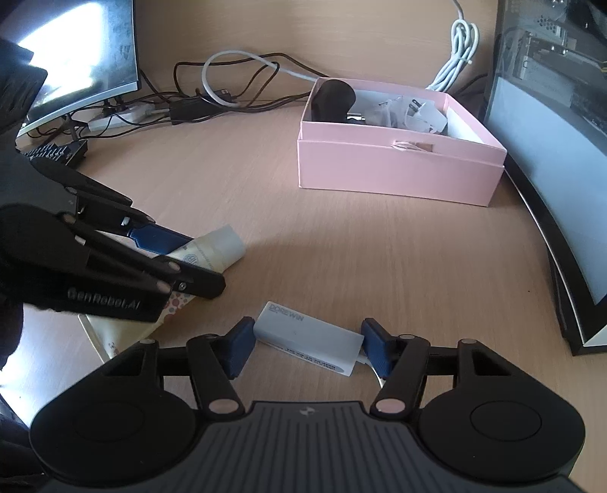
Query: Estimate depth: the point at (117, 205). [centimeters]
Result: 14.5 cm from the camera.
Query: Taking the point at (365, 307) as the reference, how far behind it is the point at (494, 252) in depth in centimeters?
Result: I'd say 3.0 cm.
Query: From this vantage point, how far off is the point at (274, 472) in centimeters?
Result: Depth: 3.8 cm.
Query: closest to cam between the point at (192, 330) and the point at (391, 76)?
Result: The point at (192, 330) is nearer the lens.
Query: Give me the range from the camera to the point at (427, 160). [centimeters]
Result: About 22.6 cm from the camera.
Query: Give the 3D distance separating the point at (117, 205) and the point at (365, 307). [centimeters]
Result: 17.2 cm
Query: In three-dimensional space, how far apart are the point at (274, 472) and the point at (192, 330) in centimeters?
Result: Looks like 14.6 cm.
